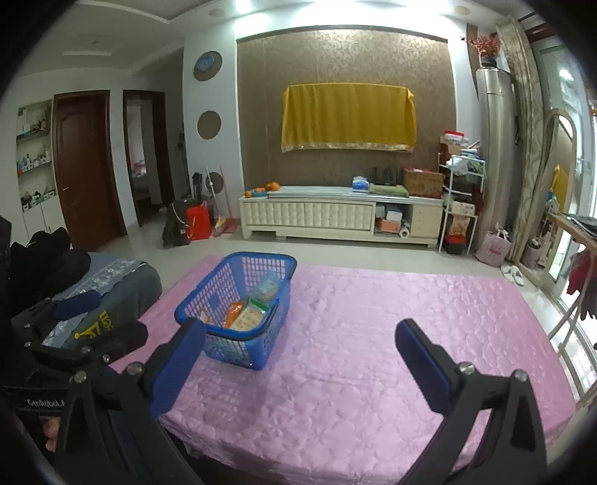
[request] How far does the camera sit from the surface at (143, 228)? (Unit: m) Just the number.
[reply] 2.57
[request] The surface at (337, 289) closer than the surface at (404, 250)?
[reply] yes
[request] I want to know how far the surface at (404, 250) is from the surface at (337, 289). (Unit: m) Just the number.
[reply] 1.31
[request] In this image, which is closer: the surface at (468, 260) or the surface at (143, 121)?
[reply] surface at (468, 260)
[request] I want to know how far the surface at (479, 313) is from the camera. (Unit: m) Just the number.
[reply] 0.45
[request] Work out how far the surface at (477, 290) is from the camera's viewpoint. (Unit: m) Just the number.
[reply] 0.54
